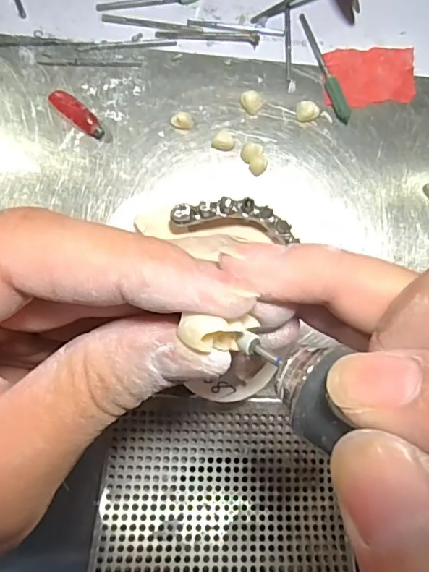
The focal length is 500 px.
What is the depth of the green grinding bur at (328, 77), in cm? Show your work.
Edge pixels: (299, 16), (347, 122)
True size ≈ 5.3 cm
Size in pixels = √((347 − 299)² + (122 − 16)²) = 116 px
Depth = focal length × true size ÷ size in pixels = 500 × 5.3 ÷ 116 = 22.8 cm
